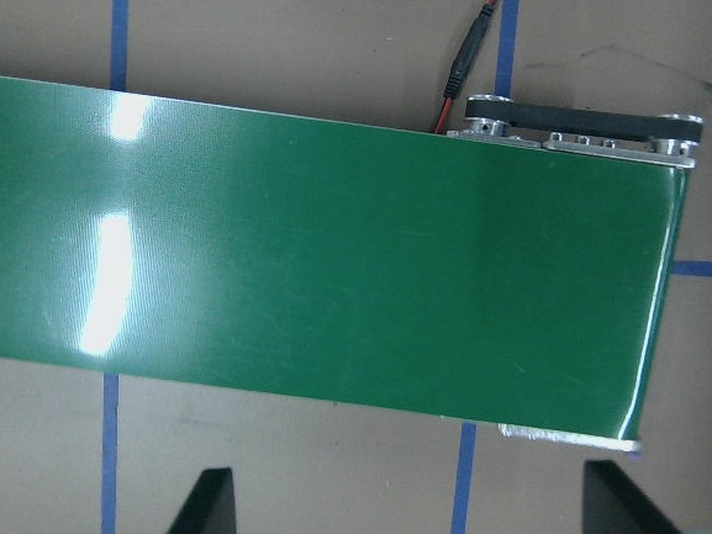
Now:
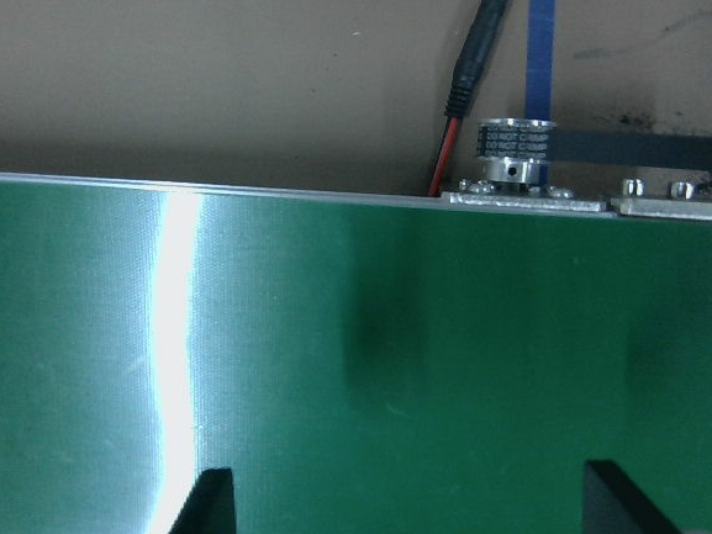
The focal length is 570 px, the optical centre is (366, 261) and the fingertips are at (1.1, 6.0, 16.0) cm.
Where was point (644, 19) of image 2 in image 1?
[569, 47]
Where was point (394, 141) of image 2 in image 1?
[409, 108]
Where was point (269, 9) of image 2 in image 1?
[333, 16]
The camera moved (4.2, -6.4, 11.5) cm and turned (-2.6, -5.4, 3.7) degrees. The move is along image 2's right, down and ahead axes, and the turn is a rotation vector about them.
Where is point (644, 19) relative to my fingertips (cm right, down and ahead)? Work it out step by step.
Same point in image 1: (569, 47)
Lens distortion: small
Without the rotation = (569, 47) rotated by (2.6, 5.4, -3.7) degrees = (620, -7)
Disparity in y = -7 − 19 = -26 px
Pixels from centre = -7 − 261 = -268 px
Depth = (focal length × move down − pixels from centre × move ahead) ÷ disparity = (570 × (-6.4) − (-268) × 11.5) ÷ (-26) = (-3648 − (-3082)) ÷ (-26) = -566 ÷ (-26) = 21.8 cm
Right of the camera = (x − centre x) × depth ÷ focal length = (644 − 366) × 21.8 ÷ 570 = 10.6 cm
Down from the camera = (y − centre y) × depth ÷ focal length = (19 − 261) × 21.8 ÷ 570 = -9.3 cm
From the fingertips = (right, down, depth) − fingertips = (10.6, -9.3, 21.8) − (1.1, 6.0, 16.0) = (9.5, -15.3, 5.8) cm
Would closing now pinch that exact spot? no
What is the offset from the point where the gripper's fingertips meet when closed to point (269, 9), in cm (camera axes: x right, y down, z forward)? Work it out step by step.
Same point in image 1: (333, 16)
Lens distortion: small
Without the rotation = (333, 16) rotated by (2.6, 5.4, -3.7) degrees = (370, -14)
Disparity in x = 370 − 269 = 101 px
Pixels from centre = 370 − 366 = 4 px
Depth = (focal length × move right − pixels from centre × move ahead) ÷ disparity = (570 × 4.2 − 4 × 11.5) ÷ 101 = (2394 − 46) ÷ 101 = 2348 ÷ 101 = 23.2 cm
Right of the camera = (x − centre x) × depth ÷ focal length = (269 − 366) × 23.2 ÷ 570 = -3.9 cm
Down from the camera = (y − centre y) × depth ÷ focal length = (9 − 261) × 23.2 ÷ 570 = -10.3 cm
From the fingertips = (right, down, depth) − fingertips = (-3.9, -10.3, 23.2) − (1.1, 6.0, 16.0) = (-5.0, -16.3, 7.2) cm
Would closing now pinch that exact spot? no
